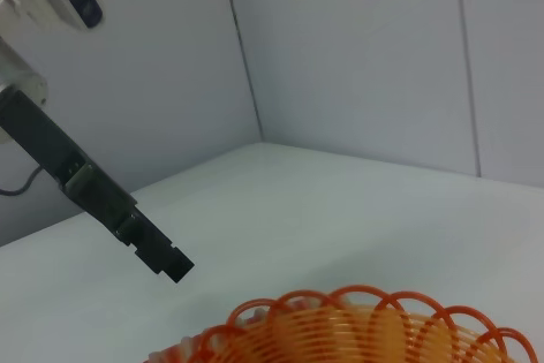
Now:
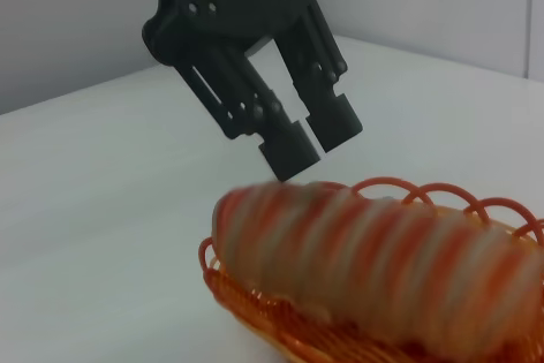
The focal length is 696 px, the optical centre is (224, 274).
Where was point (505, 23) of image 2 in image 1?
[454, 124]
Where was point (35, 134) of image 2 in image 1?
[24, 262]
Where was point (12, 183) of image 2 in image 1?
[3, 314]
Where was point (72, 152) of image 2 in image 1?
[60, 278]
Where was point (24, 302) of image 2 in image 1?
out of view
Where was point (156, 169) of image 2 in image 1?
[141, 289]
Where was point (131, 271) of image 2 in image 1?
out of view
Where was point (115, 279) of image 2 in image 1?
out of view
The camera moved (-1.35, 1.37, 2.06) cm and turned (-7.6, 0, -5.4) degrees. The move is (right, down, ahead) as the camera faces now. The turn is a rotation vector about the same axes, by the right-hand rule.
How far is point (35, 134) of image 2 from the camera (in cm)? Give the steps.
In image 1: (24, 262)
Lens distortion: small
With the camera's turn undone = (24, 262) rotated by (7.6, 0, 5.4) degrees = (28, 150)
Shift in y = 150 - 134 = 16 px
Pixels from centre = 150 - 274 = -124 px
Depth = (focal length * move down - pixels from centre * move ahead) / shift = (696 * 1.37 - (-124) * 2.06) / 16 = (953.52 - (-255.44)) / 16 = 1208.96 / 16 = 75.6 cm
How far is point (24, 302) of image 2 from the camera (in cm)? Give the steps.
In image 1: out of view, so can't triangulate
Depth by eye: about 45.4 cm
